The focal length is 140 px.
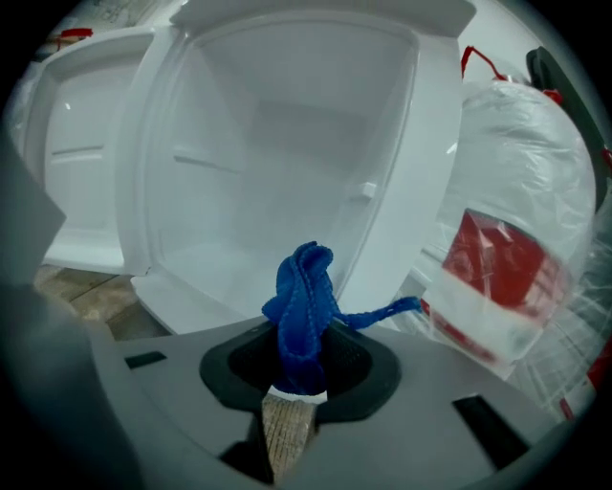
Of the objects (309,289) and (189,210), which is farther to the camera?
(189,210)

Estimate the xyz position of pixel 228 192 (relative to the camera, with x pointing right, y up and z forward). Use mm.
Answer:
(-161, 102, 269)

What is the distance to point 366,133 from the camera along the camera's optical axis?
0.192 metres

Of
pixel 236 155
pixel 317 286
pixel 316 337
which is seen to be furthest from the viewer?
pixel 236 155

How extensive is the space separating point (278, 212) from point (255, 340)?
233 mm

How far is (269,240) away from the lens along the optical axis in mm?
288

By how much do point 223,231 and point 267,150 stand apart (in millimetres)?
194

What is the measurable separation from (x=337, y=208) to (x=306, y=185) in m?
0.068

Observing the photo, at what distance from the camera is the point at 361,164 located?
0.214 m

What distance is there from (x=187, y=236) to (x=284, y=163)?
12.32 inches

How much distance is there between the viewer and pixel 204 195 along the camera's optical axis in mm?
276

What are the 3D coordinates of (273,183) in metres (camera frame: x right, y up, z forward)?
(-0.061, 0.109, 0.254)

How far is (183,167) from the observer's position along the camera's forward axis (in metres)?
0.254

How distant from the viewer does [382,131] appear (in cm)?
18.4

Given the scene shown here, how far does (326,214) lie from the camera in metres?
0.255

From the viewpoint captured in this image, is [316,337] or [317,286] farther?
[317,286]

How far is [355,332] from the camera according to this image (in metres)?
0.071

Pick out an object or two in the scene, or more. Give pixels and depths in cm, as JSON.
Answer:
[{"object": "open cabinet", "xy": [273, 144], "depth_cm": 22.7}, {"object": "blue cloth", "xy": [304, 305], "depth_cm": 9.1}]
